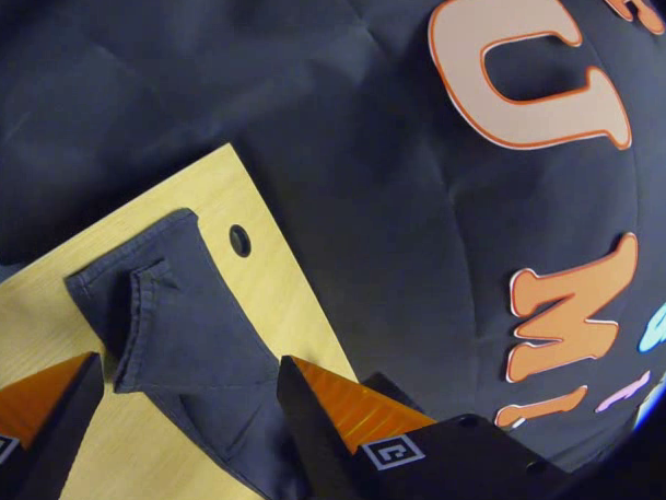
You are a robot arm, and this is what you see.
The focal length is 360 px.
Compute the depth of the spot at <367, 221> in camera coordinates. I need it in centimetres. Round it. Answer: around 65 cm
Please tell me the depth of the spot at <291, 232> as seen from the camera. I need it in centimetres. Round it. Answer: around 71 cm
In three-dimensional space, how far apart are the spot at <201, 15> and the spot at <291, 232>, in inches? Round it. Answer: around 19 in
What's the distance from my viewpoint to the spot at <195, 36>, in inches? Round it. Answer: around 17 in
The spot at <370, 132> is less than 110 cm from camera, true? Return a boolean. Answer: true
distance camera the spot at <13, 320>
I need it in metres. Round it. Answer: around 0.18 m
